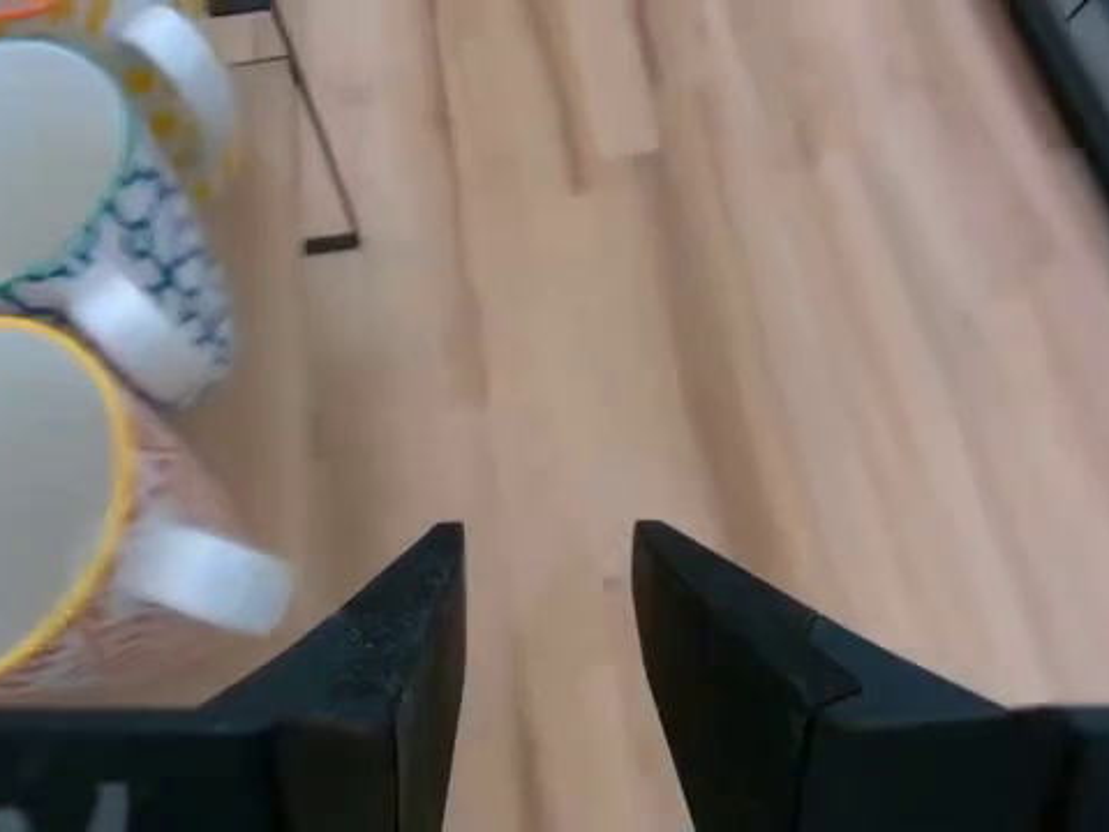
The patterned mug @ (x=139, y=35) or the handle @ (x=192, y=569), farther from camera?
=> the patterned mug
What is the Euclidean distance between the patterned mug @ (x=139, y=35) and the handle @ (x=192, y=569)?
=> 16 centimeters
How wide should I open the fingers to get around the handle @ (x=192, y=569)?
=> 2 centimeters
Please tell me how long the handle @ (x=192, y=569) is.
=> 4 centimeters
